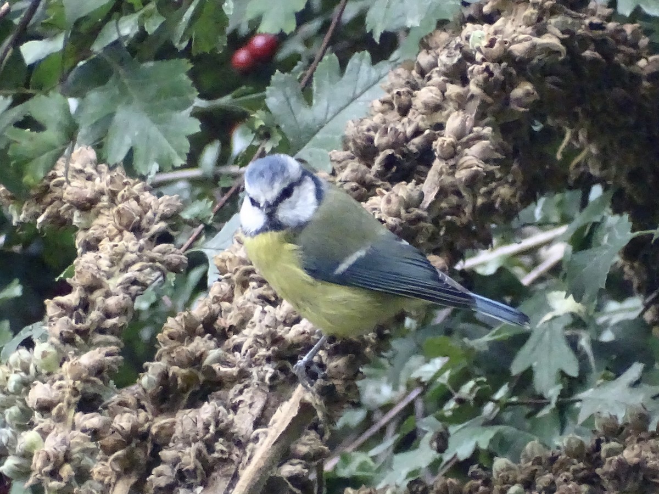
**How far does the blue tit extend at its longest (inches)?**
4.4 in

**Would the lobed leaf @ 141,114 make it through a 1 in-wide passage? (yes/no)**
no

**Let me know whether the blue tit exceeds 1.1 in in width. (yes/no)**
yes

**Can you estimate how far the lobed leaf @ 141,114 is from the green leaf @ 325,104 (inches)?**
2.8 in

**what is distance of the blue tit to the camera
Measure in inches.**
14.9 in

